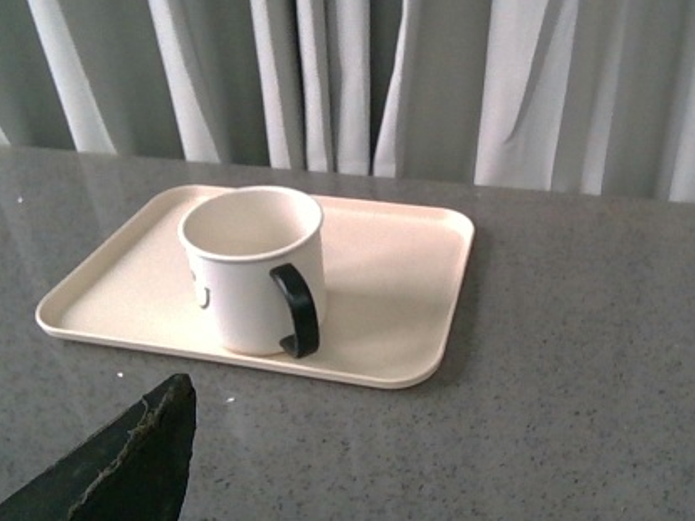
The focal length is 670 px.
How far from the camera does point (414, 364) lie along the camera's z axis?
44.9 centimetres

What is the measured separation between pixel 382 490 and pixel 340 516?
28 millimetres

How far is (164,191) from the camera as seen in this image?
658 mm

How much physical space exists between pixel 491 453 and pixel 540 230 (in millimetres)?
259

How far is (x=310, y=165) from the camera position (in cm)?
71.2

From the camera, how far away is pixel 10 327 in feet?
1.71

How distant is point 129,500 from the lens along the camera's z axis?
8.3 centimetres

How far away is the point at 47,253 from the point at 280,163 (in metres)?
0.24

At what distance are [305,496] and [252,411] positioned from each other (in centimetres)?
7.5

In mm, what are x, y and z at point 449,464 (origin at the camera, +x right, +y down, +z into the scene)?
(59, 117, 379)

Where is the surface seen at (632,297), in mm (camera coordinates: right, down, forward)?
(218, 29, 493)

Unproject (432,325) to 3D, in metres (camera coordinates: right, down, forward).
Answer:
(0.062, 0.047, 0.482)

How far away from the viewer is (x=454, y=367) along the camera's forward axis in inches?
17.51

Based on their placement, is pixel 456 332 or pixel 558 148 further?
pixel 558 148

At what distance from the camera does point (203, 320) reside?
505 mm

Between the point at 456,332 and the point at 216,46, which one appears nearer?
the point at 456,332

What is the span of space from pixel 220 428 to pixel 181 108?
41.0 cm

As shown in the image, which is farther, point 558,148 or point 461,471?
point 558,148

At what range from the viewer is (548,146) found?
607 mm

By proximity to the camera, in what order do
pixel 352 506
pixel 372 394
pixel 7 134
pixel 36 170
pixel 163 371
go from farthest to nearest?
1. pixel 7 134
2. pixel 36 170
3. pixel 163 371
4. pixel 372 394
5. pixel 352 506

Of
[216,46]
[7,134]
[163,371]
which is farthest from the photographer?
[7,134]

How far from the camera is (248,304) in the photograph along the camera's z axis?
0.42 m

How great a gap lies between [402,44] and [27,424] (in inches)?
16.29
